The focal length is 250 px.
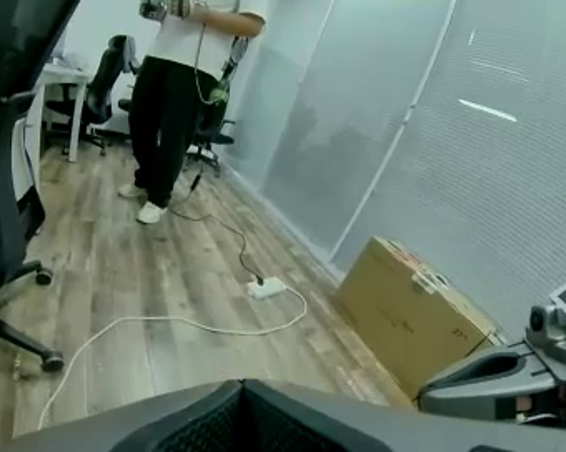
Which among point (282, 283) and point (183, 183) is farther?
point (183, 183)

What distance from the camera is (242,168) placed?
2894 mm

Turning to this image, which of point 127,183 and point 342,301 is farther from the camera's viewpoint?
point 127,183

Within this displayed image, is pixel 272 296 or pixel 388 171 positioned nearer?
pixel 272 296

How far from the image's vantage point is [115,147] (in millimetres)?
2359

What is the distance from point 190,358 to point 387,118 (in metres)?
1.71

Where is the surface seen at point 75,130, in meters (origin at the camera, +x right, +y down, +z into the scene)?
(-1.568, -0.819, 1.533)

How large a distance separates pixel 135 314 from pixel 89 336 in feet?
0.61

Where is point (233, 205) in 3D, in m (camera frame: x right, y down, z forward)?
(-0.415, -0.184, 2.130)

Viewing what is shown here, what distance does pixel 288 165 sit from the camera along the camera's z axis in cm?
227.0

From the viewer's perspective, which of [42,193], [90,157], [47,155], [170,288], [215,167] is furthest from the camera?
[215,167]

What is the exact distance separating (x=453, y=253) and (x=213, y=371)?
124.9cm

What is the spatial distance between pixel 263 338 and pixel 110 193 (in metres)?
1.37

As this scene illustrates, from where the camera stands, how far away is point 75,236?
940 millimetres

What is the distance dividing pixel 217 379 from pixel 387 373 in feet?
2.78

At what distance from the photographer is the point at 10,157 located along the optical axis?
0.29m

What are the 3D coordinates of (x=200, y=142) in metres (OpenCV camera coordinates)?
(-0.845, -0.913, 2.545)

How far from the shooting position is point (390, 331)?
111.7cm

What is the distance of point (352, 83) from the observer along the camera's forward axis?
1.80m

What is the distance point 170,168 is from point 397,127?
137.0 cm

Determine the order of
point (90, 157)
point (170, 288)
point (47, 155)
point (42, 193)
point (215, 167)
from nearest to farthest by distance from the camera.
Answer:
point (170, 288) < point (42, 193) < point (47, 155) < point (90, 157) < point (215, 167)

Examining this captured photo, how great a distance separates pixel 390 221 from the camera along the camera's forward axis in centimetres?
150.5

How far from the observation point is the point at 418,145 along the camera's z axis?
1.41 metres
